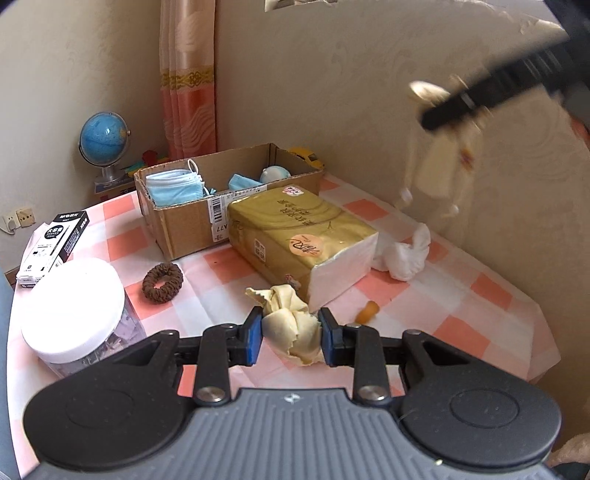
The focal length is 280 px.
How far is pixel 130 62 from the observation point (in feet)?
2.676

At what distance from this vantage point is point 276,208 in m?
0.279

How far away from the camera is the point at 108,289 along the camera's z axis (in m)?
0.167

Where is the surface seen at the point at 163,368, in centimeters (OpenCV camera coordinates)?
(-3.8, 3.5, 6.9)

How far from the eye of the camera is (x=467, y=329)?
231 mm

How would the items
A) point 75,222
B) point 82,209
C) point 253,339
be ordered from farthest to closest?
1. point 82,209
2. point 75,222
3. point 253,339

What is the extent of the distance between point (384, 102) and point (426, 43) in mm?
127

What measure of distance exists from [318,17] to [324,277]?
500 mm

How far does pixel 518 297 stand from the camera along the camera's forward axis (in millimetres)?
266

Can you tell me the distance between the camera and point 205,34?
2.104 feet

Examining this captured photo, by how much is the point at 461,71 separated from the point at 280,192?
30.3 centimetres

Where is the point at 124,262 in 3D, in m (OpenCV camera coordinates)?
(-0.204, 0.017, 0.292)

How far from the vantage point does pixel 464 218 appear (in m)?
0.342

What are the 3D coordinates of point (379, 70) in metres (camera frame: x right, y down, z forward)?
(0.142, -0.286, 0.359)

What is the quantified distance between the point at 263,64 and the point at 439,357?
704 mm

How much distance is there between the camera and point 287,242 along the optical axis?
0.774 feet

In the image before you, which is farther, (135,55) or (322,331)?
(135,55)

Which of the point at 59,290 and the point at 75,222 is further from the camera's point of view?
the point at 75,222

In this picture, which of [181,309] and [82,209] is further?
[82,209]

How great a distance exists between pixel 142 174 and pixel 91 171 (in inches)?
37.52

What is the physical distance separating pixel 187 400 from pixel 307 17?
0.618m

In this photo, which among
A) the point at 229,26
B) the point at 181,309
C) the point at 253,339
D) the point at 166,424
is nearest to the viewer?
the point at 166,424

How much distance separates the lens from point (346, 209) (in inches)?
16.25
